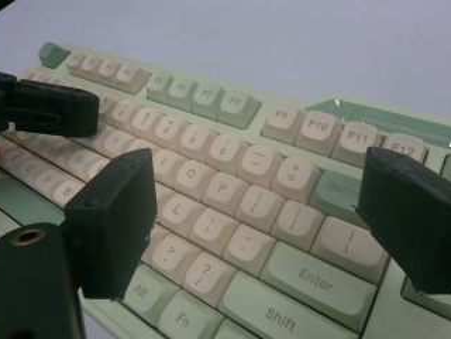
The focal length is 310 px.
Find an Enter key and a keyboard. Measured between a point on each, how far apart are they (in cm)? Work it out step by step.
Enter key: pixel (319, 271), depth ≈ 11.3 cm
Keyboard: pixel (305, 127), depth ≈ 14.7 cm
Offset across the image ≈ 5.8 cm
Depth offset = 14.7 - 11.3 = 3.4 cm
Distance = √(offset across the image² + depth offset²) = √(5.8² + 3.4²) = 6.7 cm
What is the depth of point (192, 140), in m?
0.162
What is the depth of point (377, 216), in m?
0.084
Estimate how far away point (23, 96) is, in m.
0.163
